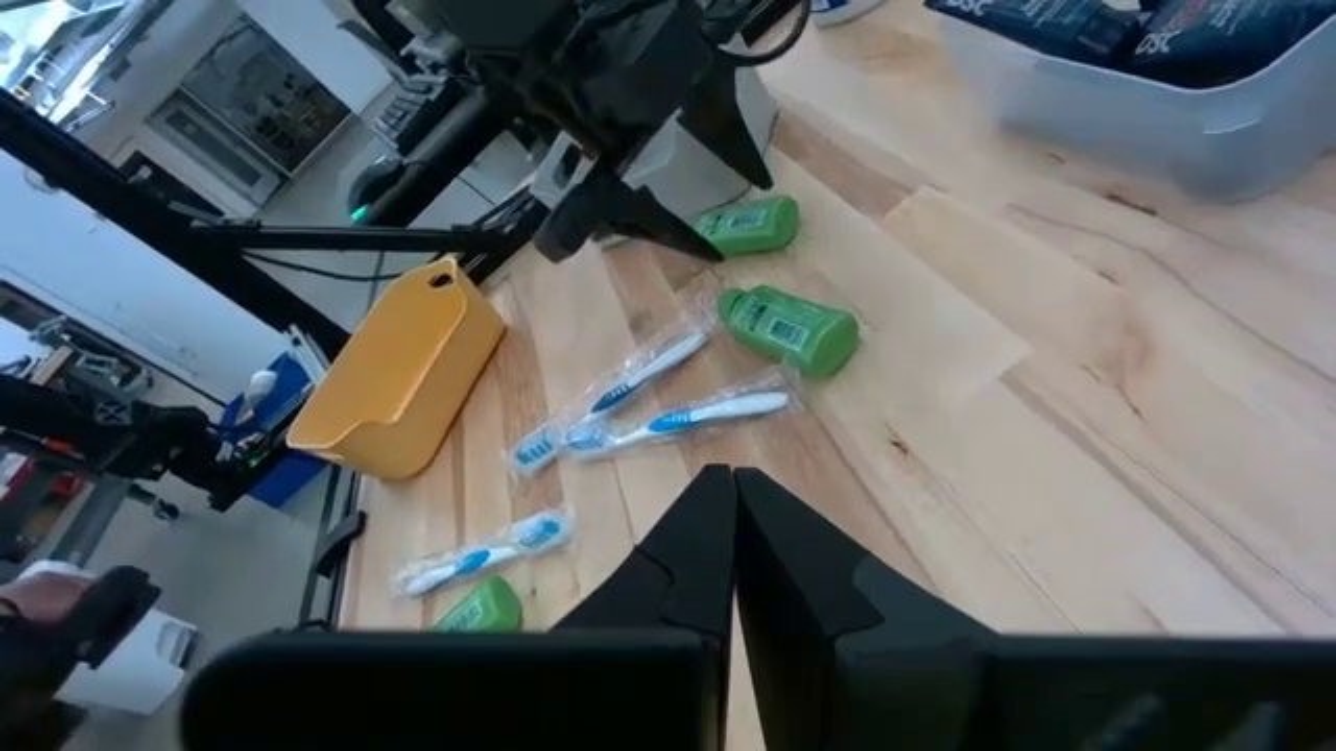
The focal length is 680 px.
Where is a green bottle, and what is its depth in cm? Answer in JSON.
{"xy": [800, 332], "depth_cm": 36.1}
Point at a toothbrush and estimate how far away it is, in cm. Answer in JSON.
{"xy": [591, 439], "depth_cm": 44.6}
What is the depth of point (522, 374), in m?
0.579
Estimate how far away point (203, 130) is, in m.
4.807
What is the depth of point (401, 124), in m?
1.182
